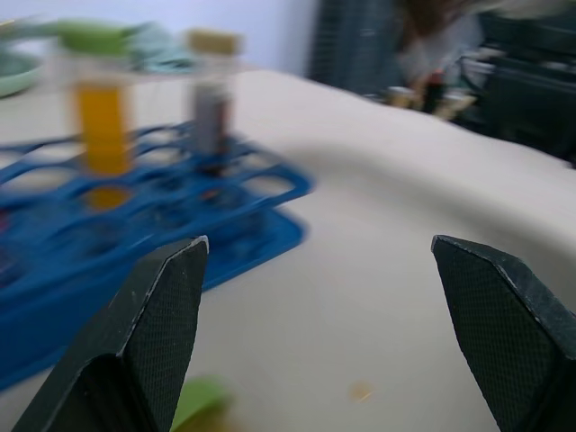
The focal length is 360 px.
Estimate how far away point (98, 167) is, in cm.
19.9
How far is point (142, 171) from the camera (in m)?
0.206
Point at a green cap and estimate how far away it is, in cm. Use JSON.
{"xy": [93, 38], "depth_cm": 16.1}
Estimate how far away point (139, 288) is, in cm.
6.7
